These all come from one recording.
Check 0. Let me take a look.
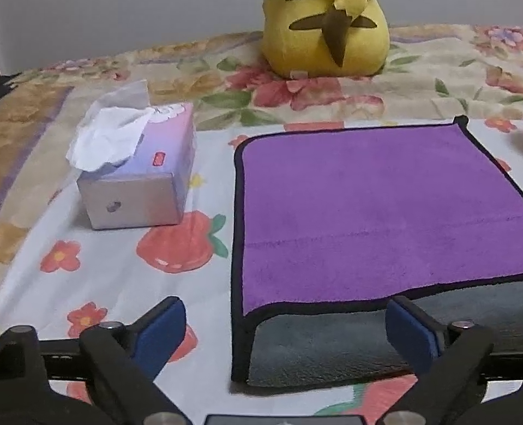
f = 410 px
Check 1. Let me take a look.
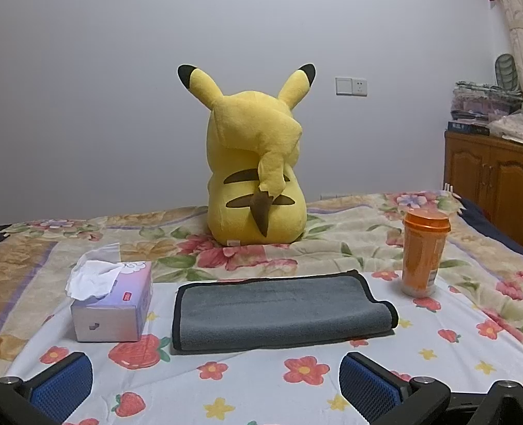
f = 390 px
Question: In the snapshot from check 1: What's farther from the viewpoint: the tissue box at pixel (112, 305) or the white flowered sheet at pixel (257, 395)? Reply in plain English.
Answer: The tissue box, it's more distant.

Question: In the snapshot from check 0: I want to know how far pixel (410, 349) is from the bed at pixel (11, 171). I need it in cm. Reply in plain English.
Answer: That's roughly 54.5 cm.

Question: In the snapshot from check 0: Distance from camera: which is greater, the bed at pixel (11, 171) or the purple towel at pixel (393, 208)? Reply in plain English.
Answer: The bed is deeper.

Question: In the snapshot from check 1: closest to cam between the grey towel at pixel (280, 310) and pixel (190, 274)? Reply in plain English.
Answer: the grey towel at pixel (280, 310)

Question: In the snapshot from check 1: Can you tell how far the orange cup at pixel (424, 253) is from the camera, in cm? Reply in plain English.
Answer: About 57.7 cm from the camera.

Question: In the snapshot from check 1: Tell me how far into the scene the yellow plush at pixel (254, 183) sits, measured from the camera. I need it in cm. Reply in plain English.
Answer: The camera is 86.0 cm from the yellow plush at pixel (254, 183).

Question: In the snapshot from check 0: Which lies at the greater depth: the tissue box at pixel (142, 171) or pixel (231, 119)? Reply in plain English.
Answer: Pixel (231, 119) is more distant.

